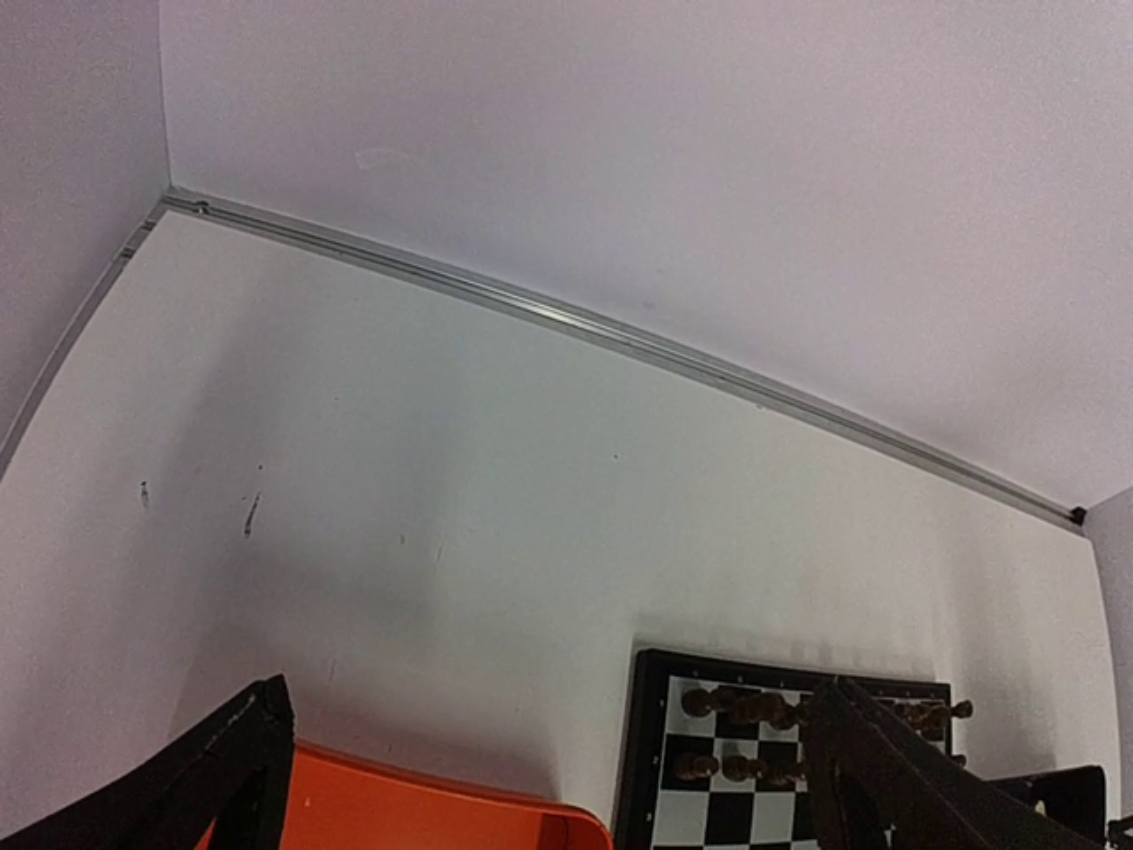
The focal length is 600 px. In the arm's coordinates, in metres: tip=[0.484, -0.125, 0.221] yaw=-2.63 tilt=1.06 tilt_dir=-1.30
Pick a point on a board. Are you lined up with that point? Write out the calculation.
Board: at (666, 813)
Going straight down, the gripper lands at: (385, 740)
Gap right in the picture ≈ 0.144 m
Gap up in the picture ≈ -0.040 m
Picture right, in the arm's axes = (cos(yaw), sin(yaw)) = (cos(-2.63), sin(-2.63)) = (-0.872, -0.490)
Picture up, in the arm's axes = (-sin(yaw), cos(yaw)) = (0.490, -0.872)
Move = gap right × picture right + gap up × picture up = 0.144 × (-0.872, -0.490) + (-0.040) × (0.490, -0.872) = (-0.145, -0.036) m
Goal = tip + move = (0.484, -0.125) + (-0.145, -0.036) = (0.339, -0.161) m
Length of the move = √((-0.145)² + (-0.036)²) = 0.149 m
Lined up (within 0.02 m)? 0.149 ≥ 0.02, so no
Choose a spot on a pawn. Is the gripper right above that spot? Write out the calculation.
Pawn: at (691, 765)
Going straight down, the gripper lands at: (385, 740)
Gap right in the picture ≈ 0.153 m
Gap up in the picture ≈ -0.014 m
Picture right, in the arm's axes = (cos(yaw), sin(yaw)) = (cos(-2.63), sin(-2.63)) = (-0.872, -0.490)
Picture up, in the arm's axes = (-sin(yaw), cos(yaw)) = (0.490, -0.872)
Move = gap right × picture right + gap up × picture up = 0.153 × (-0.872, -0.490) + (-0.014) × (0.490, -0.872) = (-0.140, -0.063) m
Goal = tip + move = (0.484, -0.125) + (-0.140, -0.063) = (0.344, -0.188) m
Length of the move = √((-0.140)² + (-0.063)²) = 0.154 m
Lined up (within 0.02 m)? 0.154 ≥ 0.02, so no
